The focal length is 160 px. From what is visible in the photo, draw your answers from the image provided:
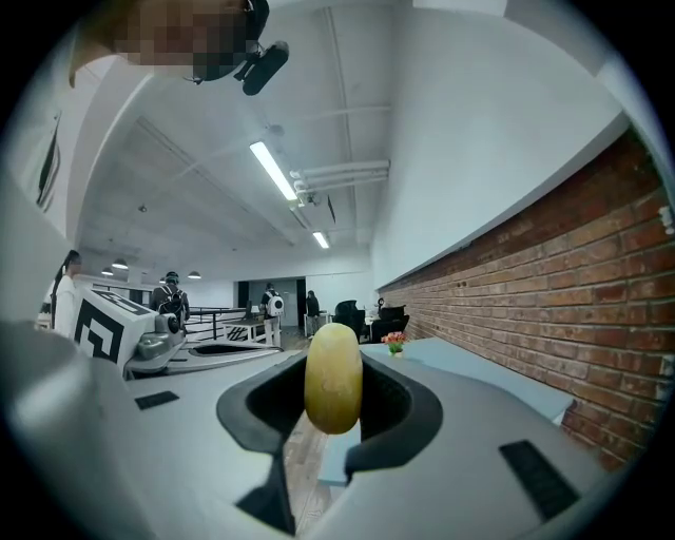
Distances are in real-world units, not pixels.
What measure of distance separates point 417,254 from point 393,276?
1054 millimetres

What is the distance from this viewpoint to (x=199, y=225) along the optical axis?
3.791m

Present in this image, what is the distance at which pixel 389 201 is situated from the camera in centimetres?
210.5

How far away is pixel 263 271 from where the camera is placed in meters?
5.461

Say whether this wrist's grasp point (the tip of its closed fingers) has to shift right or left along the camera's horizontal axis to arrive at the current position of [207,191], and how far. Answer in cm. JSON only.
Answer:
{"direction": "left", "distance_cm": 266.0}

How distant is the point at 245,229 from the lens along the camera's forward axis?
173.24 inches

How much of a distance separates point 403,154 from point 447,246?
1061 mm

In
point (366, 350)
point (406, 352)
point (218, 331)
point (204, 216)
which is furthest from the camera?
point (204, 216)

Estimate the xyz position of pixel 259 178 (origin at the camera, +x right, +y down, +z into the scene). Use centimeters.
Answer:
(-137.8, -168.0, 249.0)

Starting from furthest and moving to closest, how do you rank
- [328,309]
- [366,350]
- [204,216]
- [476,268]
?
[328,309]
[204,216]
[366,350]
[476,268]

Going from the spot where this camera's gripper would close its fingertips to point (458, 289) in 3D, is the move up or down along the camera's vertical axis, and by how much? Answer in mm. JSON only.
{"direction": "down", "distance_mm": 76}

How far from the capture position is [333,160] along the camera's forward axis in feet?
7.148

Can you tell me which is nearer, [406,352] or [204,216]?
[406,352]

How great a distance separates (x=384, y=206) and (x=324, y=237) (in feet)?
6.775

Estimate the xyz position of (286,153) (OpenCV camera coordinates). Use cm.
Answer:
(-72.3, -172.1, 195.6)

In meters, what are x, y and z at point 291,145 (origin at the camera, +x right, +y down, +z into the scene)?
(-0.612, -1.749, 1.820)

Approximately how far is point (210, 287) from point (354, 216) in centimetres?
578.1

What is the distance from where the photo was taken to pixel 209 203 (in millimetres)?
2939

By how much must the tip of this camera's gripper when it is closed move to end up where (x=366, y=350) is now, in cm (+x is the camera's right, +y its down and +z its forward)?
(24.9, 57.8, 106.4)

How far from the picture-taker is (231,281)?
17.336ft

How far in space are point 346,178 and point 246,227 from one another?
3605 millimetres

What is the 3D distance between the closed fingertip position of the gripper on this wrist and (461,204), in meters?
0.928

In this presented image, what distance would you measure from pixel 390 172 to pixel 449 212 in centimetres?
137.7

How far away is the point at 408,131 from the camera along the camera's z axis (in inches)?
39.67

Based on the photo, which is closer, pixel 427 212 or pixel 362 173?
pixel 427 212

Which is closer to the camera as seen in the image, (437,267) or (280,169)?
(437,267)

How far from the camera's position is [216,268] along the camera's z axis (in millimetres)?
5280
